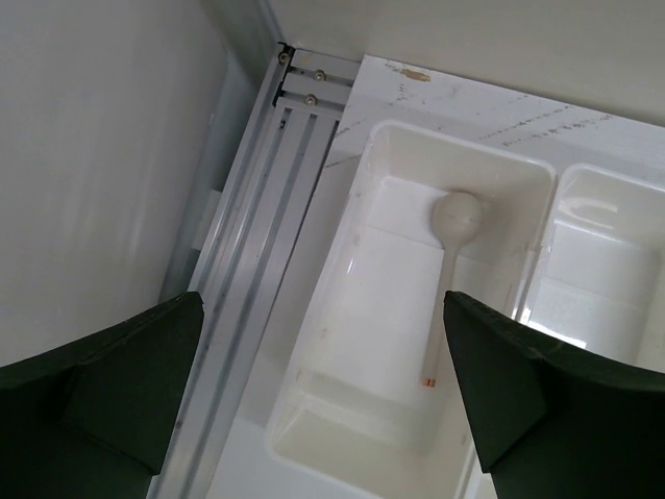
- How far away does the spot at (474, 323) sit from the point where this was shot? Give it in cm. Answer in JSON.
- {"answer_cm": 11.3}
- I need to know which of the spot at (91, 418) and the spot at (527, 216) is farther from the camera. Answer in JSON.
- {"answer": "spot at (527, 216)"}
- From the camera, how far is the spot at (342, 32)? Give it in cm. Answer in JSON.
- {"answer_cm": 40.4}
- Distance of the spot at (526, 145) from the lens? Give it in cm. Answer in JSON.
- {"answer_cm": 38.9}
- depth of the spot at (304, 423) relative to the spot at (586, 175), how much more
Give it in cm. Answer in JSON.
- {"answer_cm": 5.6}
